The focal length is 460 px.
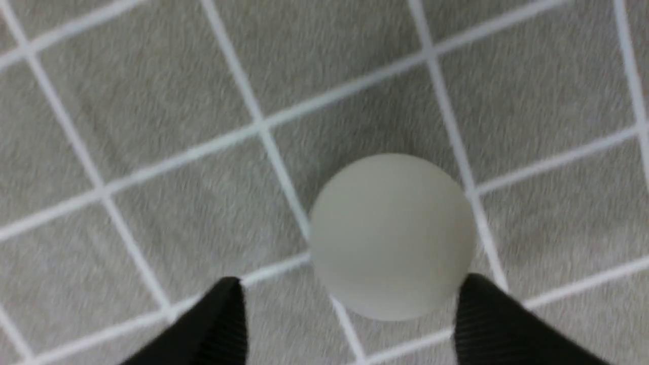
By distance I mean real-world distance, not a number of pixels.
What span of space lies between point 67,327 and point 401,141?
115mm

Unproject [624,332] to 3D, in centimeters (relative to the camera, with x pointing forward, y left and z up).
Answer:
(14.5, -9.1, -4.5)

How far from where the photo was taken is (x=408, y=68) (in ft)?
0.397

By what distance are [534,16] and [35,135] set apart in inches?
5.31

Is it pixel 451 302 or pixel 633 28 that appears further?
pixel 451 302

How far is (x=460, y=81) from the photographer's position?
122 millimetres

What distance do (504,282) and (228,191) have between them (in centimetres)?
8.6

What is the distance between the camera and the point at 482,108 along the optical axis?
0.407 feet

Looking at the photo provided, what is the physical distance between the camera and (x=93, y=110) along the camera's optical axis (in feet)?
0.404

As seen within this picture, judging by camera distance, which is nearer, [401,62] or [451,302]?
[401,62]

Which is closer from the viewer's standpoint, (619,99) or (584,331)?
(619,99)

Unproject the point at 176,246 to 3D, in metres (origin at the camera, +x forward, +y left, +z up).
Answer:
(0.134, 0.046, -0.016)

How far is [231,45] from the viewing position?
11.9cm

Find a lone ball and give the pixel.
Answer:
[393, 235]

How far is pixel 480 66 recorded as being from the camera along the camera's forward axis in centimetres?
12.1

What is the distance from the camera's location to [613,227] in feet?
0.440

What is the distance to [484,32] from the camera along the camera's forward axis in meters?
0.118

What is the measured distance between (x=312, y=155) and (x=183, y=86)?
0.126 feet
